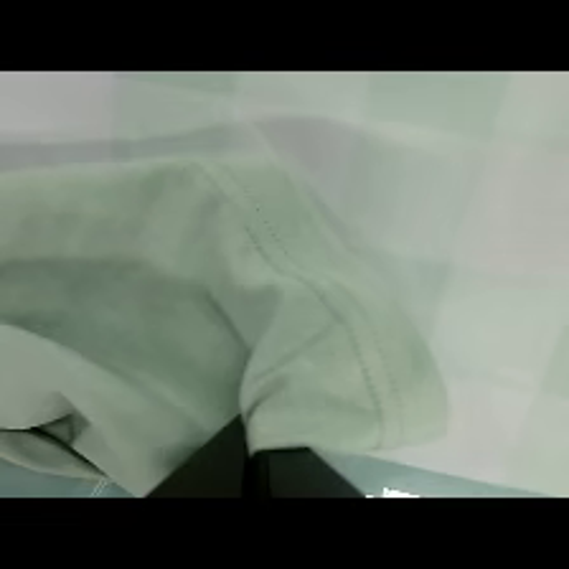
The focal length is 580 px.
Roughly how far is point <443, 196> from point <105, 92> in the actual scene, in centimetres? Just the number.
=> 11.4
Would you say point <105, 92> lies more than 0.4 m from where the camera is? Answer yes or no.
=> no
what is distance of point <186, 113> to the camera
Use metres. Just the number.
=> 0.188
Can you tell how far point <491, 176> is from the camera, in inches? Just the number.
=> 7.1
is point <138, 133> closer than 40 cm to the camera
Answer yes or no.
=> yes
